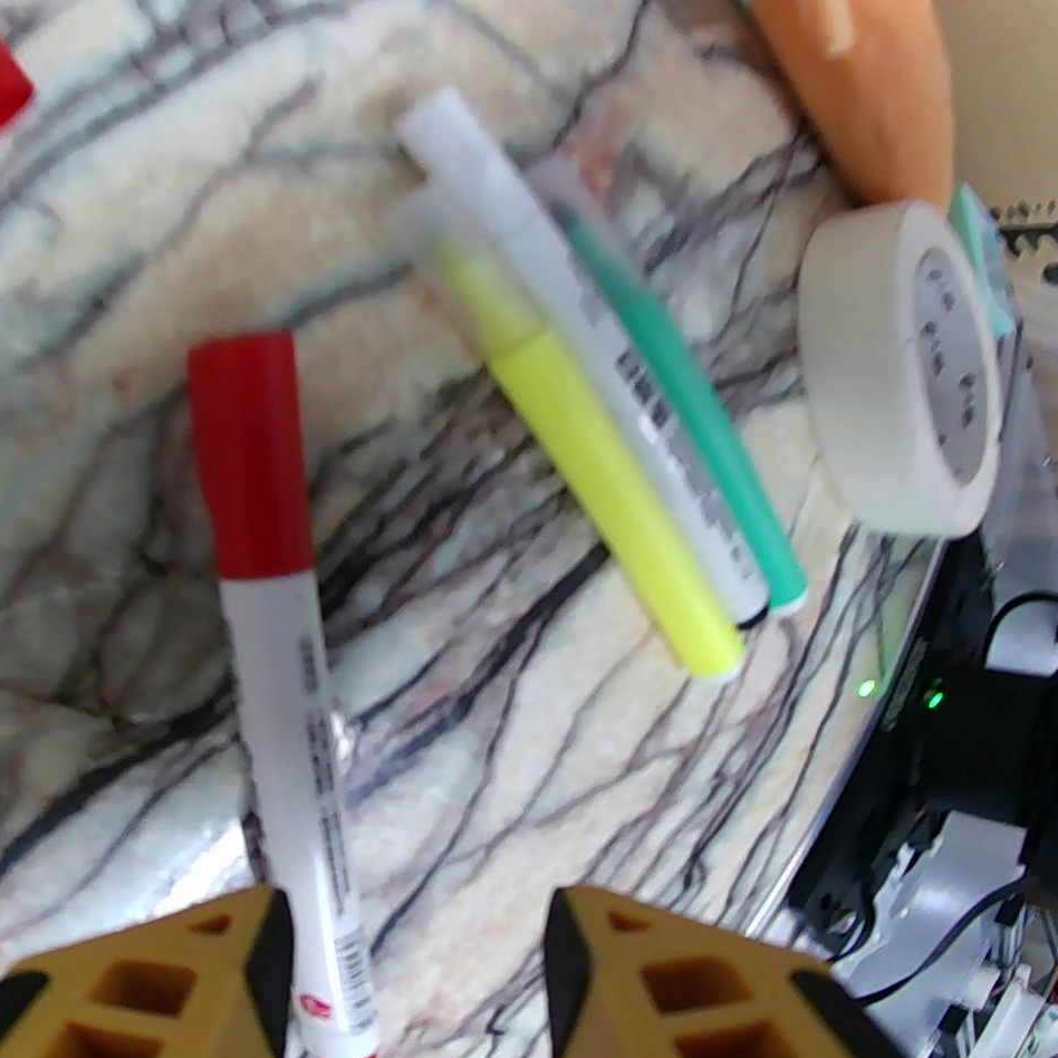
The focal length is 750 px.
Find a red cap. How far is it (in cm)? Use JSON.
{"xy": [241, 378], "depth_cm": 10.8}
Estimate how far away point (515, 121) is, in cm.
14.6
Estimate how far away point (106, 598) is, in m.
0.113
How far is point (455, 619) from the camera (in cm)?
14.5
